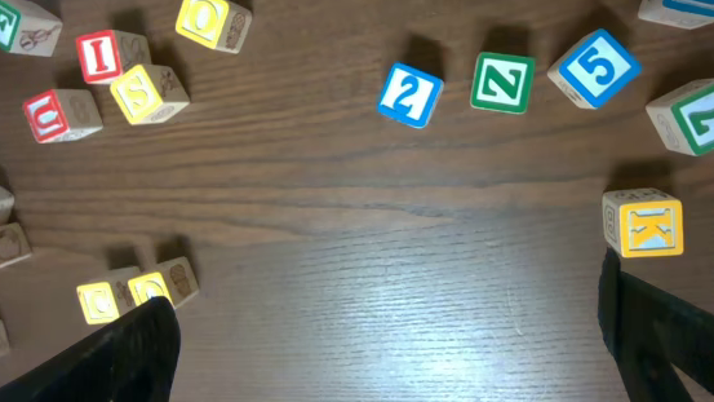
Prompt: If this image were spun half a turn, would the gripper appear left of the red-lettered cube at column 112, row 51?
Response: yes

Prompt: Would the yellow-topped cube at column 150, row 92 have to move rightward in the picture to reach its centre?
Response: yes

